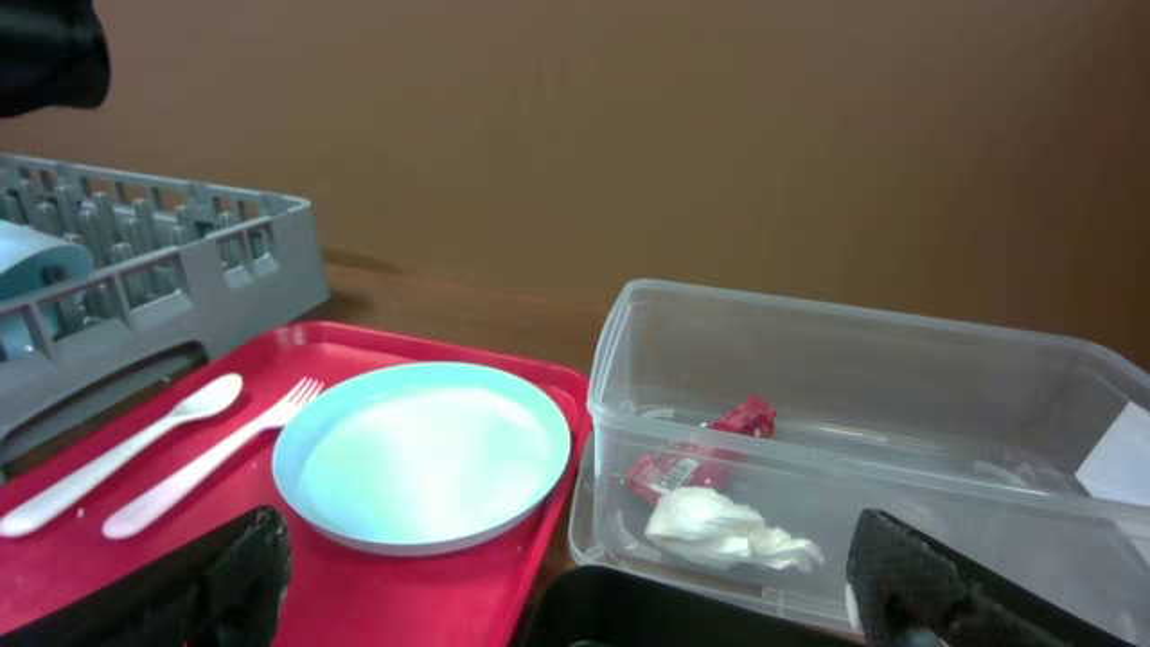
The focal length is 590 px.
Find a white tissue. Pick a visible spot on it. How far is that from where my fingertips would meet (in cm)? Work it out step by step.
Where the fingertips would meet: at (568, 535), depth ≈ 9.5 cm
White tissue: at (708, 529), depth ≈ 29.5 cm
Forward = object depth - fingertip depth = 29.5 - 9.5 = 20.0 cm
Right of the fingertips ≈ 7.1 cm
Down from the fingertips ≈ 7.1 cm
Straight-line distance = √(forward² + right² + down²) = √(20.0² + 7.1² + 7.1²) = 22.4 cm
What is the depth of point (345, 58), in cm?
60.1
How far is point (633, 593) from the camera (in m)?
0.26
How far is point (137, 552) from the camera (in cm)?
30.3
